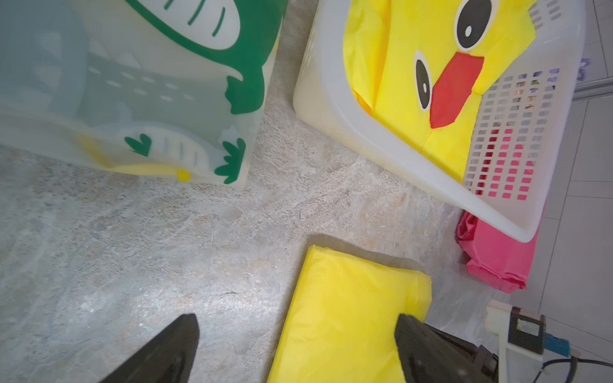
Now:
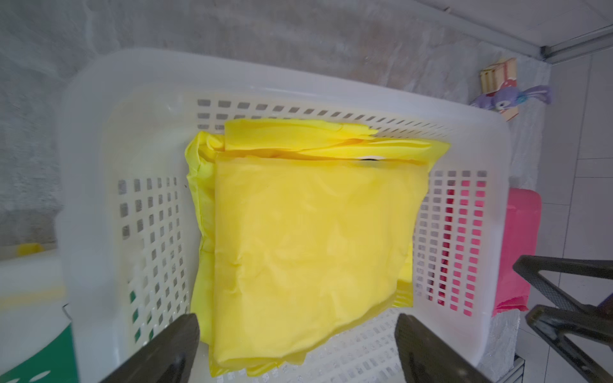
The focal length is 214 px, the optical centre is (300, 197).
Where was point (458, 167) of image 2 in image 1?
[530, 67]
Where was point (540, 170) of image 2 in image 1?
hidden
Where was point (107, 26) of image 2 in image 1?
out of view
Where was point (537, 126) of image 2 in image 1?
hidden
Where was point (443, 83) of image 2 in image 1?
hidden
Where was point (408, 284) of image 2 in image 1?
[462, 175]
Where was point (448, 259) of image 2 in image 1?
[507, 151]
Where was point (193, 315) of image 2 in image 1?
moved
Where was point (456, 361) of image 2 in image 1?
on the gripper
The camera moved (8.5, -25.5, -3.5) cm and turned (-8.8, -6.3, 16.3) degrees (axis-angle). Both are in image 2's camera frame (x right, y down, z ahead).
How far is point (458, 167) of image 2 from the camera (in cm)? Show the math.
Same point in image 1: (530, 67)
Lens distortion: small, but non-square pixels can throw off triangulation
Depth: about 25.6 cm
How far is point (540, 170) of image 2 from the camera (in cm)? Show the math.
Same point in image 1: hidden, so can't triangulate
Depth: about 53.0 cm
